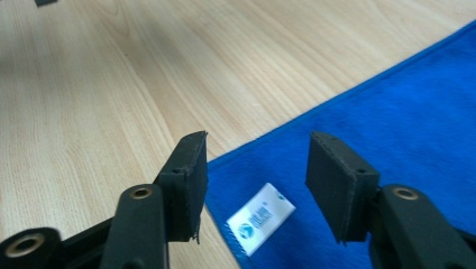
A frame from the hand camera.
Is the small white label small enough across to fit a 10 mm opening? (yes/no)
no
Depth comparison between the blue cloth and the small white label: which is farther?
the blue cloth
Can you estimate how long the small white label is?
around 35 mm
